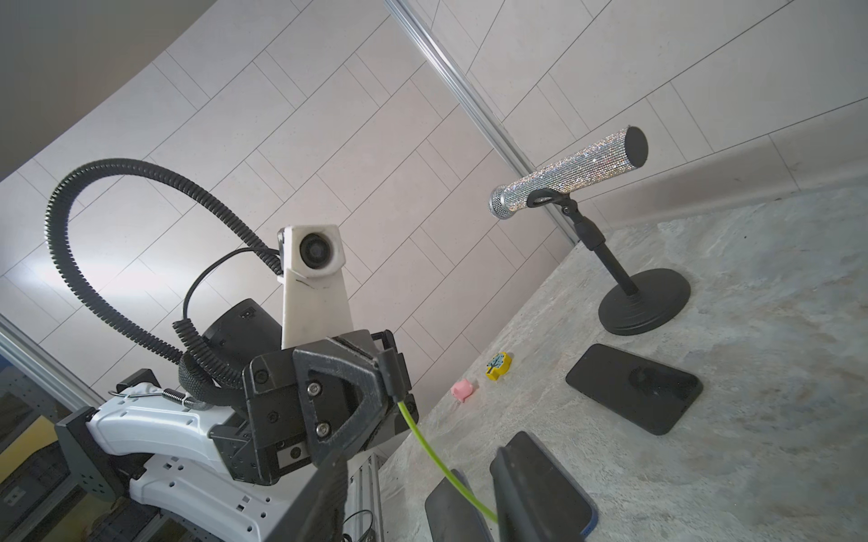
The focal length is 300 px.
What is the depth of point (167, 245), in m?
0.658
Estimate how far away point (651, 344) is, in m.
0.383
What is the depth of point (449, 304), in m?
0.771
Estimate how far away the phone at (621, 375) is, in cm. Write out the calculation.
Real size ≈ 14.0 cm
Edge pixels: (583, 354), (685, 411)
Size in the image = √((685 - 583)² + (411 - 354)²) = 117 px
Distance = focal length · real size / size in the image = 300 · 14.0 / 117 = 35.9 cm
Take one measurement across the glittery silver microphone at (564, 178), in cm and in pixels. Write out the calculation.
Real size ≈ 21.4 cm
Edge pixels: (491, 212), (646, 141)
Size in the image = √((646 - 491)² + (212 - 141)²) = 170 px
